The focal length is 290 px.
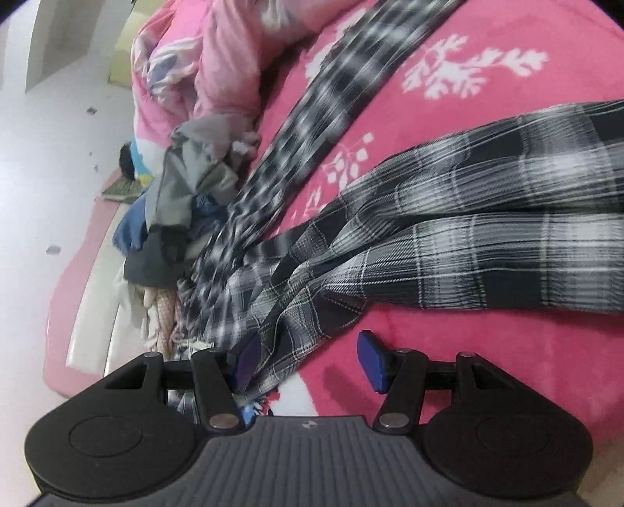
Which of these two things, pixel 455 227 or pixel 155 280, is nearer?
pixel 455 227

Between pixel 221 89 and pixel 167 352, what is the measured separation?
0.692 meters

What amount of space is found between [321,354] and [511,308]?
12.7 centimetres

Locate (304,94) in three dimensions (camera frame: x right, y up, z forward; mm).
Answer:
(-17, 300, 437)

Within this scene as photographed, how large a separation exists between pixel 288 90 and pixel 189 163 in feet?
0.860

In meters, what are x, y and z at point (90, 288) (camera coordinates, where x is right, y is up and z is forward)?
(-1.001, -0.091, 1.022)

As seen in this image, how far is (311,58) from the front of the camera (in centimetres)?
48.2

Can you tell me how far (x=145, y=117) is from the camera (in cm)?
71.0

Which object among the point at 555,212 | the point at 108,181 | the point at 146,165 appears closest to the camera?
the point at 555,212

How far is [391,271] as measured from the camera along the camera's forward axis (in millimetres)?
135

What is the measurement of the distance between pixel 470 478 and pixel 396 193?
127mm

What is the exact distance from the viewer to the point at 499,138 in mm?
99

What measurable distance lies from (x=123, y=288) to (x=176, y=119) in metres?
0.516

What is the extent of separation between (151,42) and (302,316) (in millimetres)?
998

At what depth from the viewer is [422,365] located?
0.081 meters

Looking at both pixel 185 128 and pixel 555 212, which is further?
pixel 185 128

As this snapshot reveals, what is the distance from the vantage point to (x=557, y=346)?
77 mm

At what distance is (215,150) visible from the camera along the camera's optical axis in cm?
53.8

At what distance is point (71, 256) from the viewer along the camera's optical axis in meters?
1.039

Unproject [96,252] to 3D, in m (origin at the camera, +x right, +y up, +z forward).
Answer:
(-1.046, 0.079, 1.121)

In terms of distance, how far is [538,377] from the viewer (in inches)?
3.18

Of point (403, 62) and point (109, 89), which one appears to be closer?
point (403, 62)

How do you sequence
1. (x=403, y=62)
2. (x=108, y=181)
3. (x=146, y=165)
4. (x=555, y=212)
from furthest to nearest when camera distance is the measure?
(x=108, y=181), (x=146, y=165), (x=403, y=62), (x=555, y=212)
